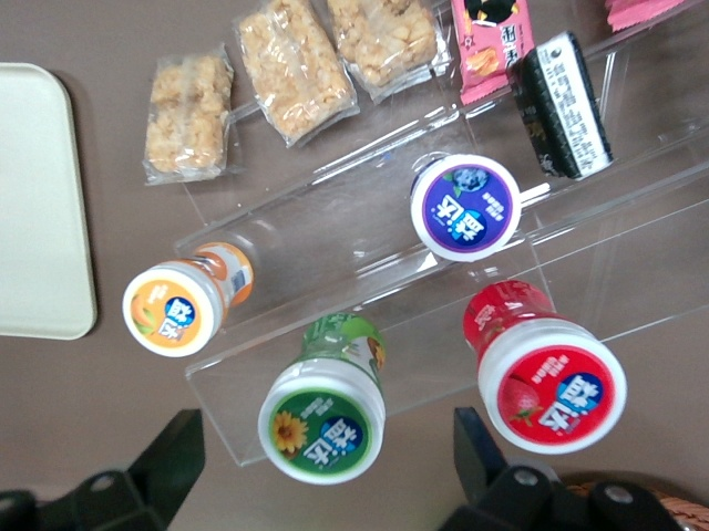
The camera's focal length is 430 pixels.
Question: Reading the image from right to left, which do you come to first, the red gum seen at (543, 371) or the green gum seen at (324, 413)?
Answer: the red gum

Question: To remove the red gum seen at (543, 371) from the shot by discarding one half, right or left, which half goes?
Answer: right

